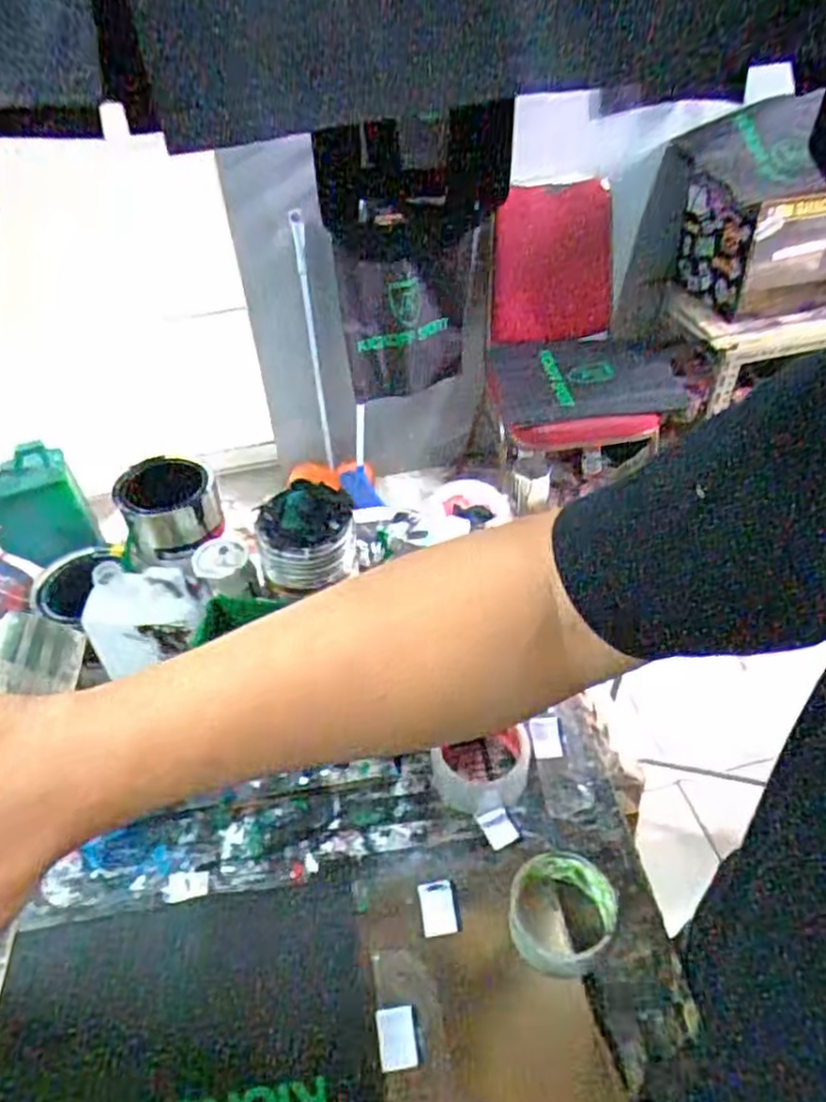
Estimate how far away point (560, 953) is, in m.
0.585
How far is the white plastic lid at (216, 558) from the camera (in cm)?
78.7
